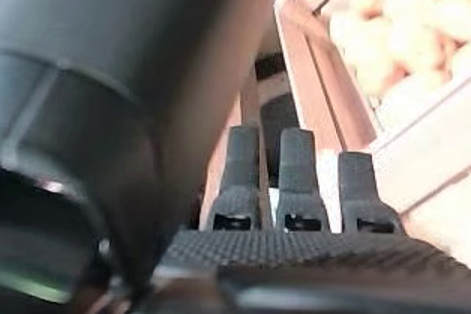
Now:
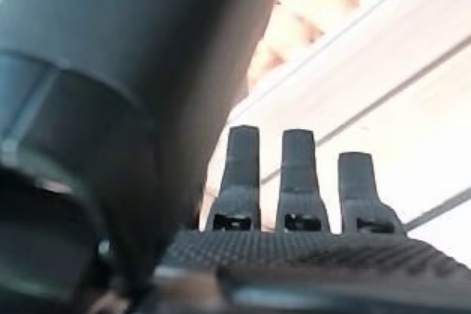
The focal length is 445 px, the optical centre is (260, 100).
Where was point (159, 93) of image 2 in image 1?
on the gripper
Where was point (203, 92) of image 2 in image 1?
on the gripper
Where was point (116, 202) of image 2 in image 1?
on the gripper
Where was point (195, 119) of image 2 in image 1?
on the gripper
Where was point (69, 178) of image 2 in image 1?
on the gripper
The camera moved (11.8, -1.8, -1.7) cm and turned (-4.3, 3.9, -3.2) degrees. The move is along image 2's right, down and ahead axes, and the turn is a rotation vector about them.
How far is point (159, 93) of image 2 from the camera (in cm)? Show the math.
Same point in image 1: it moves with the camera, so can't triangulate
Depth by eye ≈ 5.5 cm
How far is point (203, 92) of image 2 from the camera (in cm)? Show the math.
Same point in image 1: it moves with the camera, so can't triangulate
Depth by eye ≈ 6.1 cm
